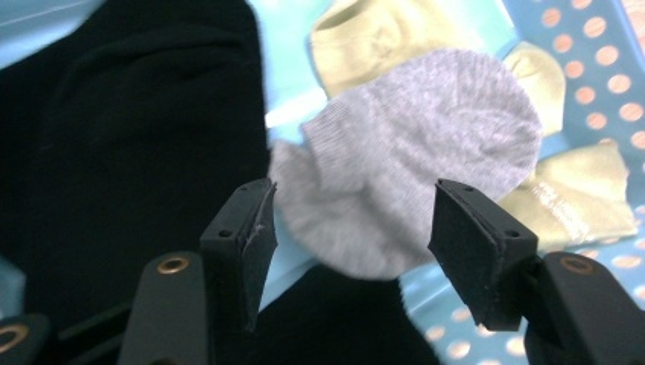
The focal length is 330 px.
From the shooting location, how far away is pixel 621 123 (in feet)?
0.538

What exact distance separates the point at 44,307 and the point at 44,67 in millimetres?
84

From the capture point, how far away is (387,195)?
0.137 meters

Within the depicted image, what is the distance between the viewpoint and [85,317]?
0.116 m

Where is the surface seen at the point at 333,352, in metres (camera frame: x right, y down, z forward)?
(0.005, 0.070, 0.136)

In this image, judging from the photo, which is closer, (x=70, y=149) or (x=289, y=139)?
(x=70, y=149)

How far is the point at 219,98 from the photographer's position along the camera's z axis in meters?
0.130

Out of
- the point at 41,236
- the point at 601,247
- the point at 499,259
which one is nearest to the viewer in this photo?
the point at 499,259

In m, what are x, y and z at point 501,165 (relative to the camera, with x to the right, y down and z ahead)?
(0.078, -0.008, 0.143)

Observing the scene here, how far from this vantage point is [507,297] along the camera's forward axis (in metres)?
0.072

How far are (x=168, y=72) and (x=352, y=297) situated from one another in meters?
0.118

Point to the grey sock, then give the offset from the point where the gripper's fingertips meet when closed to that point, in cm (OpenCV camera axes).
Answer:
(426,169), offset (3.6, -1.3, 3.0)

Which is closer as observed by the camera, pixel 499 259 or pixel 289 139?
pixel 499 259

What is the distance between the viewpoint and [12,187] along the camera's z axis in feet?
0.357

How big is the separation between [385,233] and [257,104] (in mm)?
76

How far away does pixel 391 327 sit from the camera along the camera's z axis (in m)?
0.141

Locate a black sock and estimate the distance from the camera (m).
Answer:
(130,137), 0.122 m

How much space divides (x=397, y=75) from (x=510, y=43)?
0.088 m

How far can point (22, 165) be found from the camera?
11.0cm
